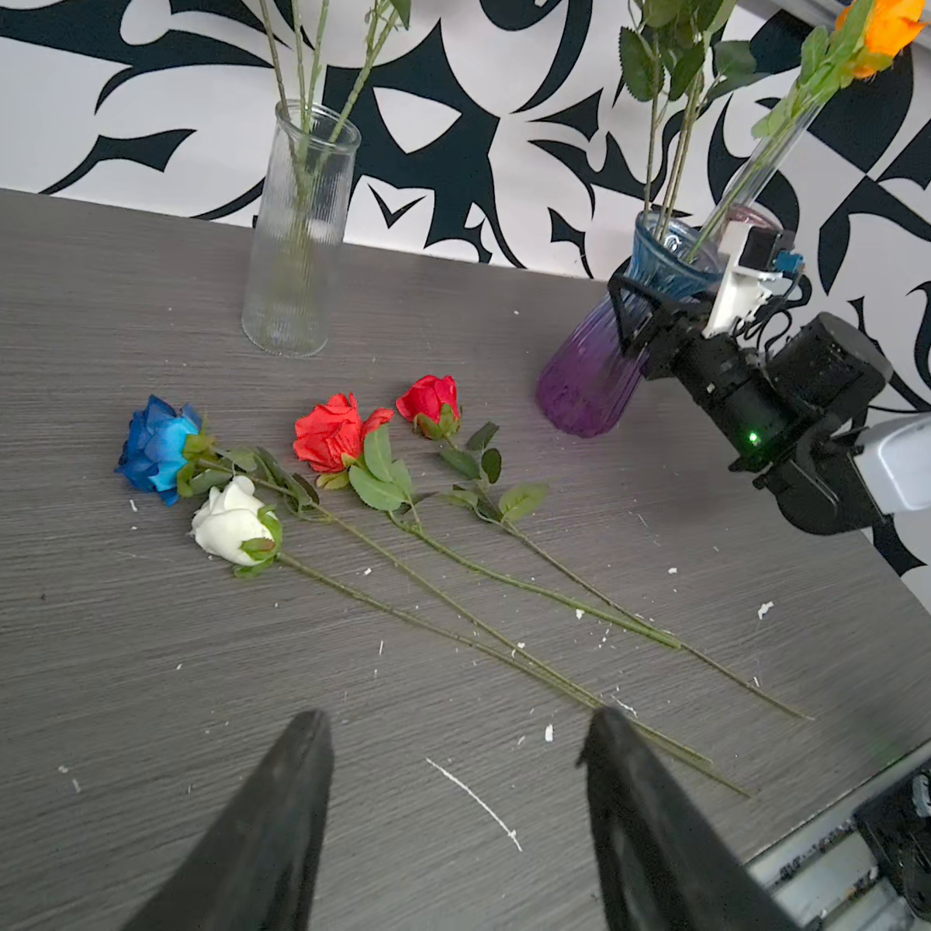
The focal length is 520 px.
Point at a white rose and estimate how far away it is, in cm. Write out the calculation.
Pixel: (225, 521)
Edges: (207, 501), (262, 538)
Span in the image = √((262 - 207)² + (538 - 501)²) = 66 px
Real span ≈ 4.3 cm
Depth = focal length · real span / span in the image = 520 · 4.3 / 66 = 33.9 cm
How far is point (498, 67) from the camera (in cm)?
65.1
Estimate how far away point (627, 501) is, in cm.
58.7
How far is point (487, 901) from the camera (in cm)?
31.6
